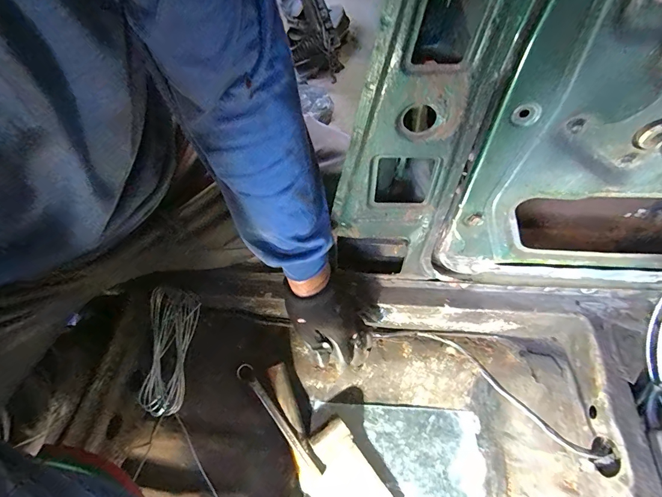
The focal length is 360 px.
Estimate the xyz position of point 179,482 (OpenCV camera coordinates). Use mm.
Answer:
(-224, 344, 535)

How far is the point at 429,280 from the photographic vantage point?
0.58m

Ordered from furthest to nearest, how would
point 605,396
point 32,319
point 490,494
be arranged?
1. point 490,494
2. point 605,396
3. point 32,319

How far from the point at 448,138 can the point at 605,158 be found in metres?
0.16

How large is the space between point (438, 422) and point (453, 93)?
51.9 cm

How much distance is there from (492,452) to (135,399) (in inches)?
22.18

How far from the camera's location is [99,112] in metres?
0.25

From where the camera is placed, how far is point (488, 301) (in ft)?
1.92

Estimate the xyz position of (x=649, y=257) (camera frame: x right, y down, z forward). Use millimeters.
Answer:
(429, 12, 488)

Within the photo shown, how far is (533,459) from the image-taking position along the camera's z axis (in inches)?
21.65

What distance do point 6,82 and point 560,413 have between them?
725 millimetres

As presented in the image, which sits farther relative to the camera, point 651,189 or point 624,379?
point 624,379

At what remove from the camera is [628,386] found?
19.81 inches

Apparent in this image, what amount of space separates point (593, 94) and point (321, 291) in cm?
35.1

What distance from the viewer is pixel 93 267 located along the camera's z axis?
1.193 feet

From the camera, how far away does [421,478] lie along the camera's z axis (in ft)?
1.86

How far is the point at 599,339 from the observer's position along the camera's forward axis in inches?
21.38

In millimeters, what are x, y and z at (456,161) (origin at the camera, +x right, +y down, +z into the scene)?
(126, -87, 365)

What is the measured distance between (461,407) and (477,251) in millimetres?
286

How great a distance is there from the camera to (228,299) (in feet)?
2.03

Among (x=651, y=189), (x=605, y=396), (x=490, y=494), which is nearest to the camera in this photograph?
(x=651, y=189)

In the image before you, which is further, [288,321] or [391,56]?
[288,321]
